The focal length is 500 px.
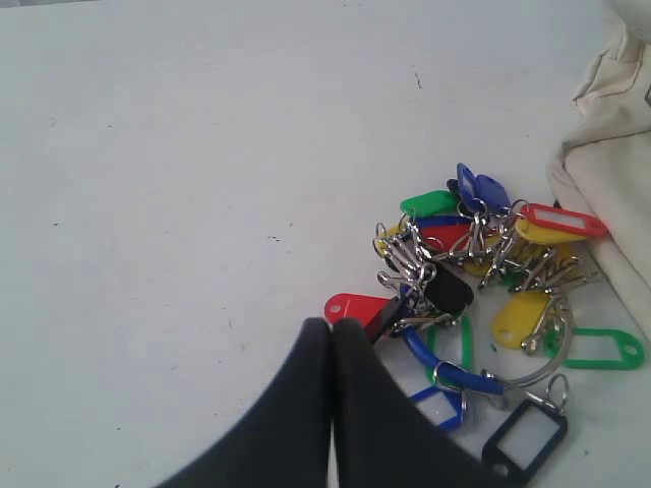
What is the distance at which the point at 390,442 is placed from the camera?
0.225 ft

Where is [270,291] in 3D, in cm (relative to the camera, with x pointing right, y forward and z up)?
(-3.2, 29.6, -4.1)

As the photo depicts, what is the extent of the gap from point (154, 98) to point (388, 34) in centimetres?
24.8

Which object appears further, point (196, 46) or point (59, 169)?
point (196, 46)

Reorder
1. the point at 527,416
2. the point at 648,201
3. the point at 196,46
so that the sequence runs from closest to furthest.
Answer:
the point at 527,416
the point at 648,201
the point at 196,46

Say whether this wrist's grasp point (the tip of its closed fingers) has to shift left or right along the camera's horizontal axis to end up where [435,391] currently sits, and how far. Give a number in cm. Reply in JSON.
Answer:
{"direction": "right", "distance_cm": 5.2}

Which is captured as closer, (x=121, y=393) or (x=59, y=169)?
(x=121, y=393)

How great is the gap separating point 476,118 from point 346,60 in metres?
0.152

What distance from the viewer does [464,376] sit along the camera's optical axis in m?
0.233

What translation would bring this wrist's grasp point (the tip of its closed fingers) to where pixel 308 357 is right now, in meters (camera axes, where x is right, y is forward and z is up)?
(-0.005, -0.025, 0.006)

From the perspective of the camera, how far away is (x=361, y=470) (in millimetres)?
62

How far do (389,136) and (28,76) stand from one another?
0.375m

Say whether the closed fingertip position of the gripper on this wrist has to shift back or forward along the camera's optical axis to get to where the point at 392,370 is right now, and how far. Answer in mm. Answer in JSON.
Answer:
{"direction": "forward", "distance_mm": 133}

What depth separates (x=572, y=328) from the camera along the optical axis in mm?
259

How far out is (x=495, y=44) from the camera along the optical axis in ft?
1.639

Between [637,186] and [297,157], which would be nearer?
[637,186]

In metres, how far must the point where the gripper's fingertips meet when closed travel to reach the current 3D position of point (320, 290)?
0.175

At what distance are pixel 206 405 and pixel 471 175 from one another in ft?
0.724

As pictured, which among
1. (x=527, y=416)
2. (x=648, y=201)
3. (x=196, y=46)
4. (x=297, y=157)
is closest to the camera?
(x=527, y=416)

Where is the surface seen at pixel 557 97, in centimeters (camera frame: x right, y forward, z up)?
(19.8, 42.7, 10.5)

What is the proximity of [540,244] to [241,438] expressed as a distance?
25.4cm

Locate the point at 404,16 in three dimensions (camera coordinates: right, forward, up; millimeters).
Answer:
(89, 557, 226)

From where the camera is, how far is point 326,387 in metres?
0.086

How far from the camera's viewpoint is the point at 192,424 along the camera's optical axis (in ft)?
0.793

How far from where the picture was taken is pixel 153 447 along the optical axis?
0.235 meters

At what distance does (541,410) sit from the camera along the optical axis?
9.19 inches

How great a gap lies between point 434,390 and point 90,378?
6.93 inches
